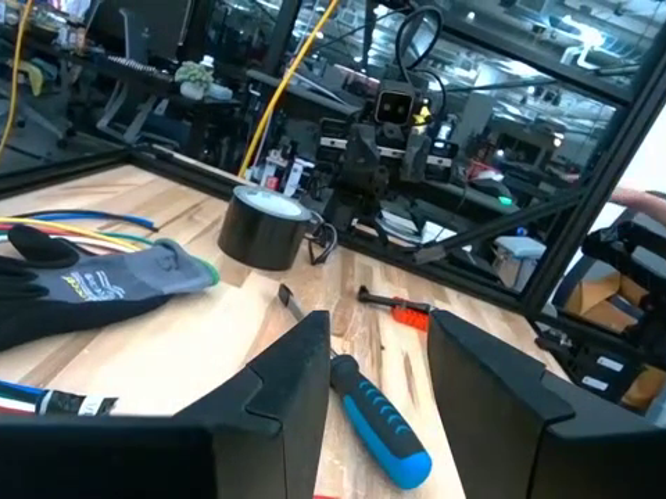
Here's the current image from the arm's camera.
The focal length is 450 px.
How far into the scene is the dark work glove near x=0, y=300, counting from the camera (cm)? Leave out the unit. 31.6
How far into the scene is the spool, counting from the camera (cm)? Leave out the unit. 54.4
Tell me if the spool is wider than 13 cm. no
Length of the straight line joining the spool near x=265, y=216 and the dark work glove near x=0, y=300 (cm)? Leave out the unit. 28.8
